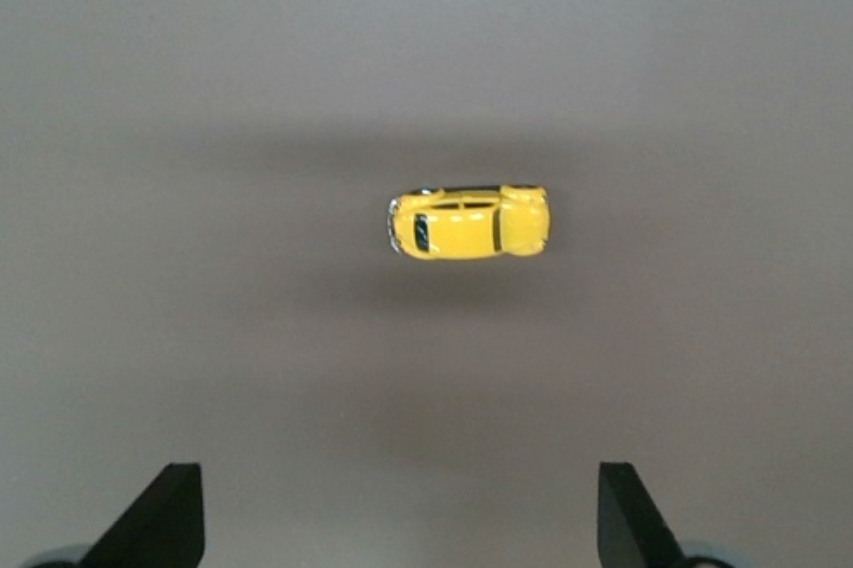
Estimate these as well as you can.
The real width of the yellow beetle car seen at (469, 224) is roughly 0.048 m.
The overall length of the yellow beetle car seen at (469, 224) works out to 0.108 m.
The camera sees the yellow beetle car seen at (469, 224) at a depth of 0.436 m.
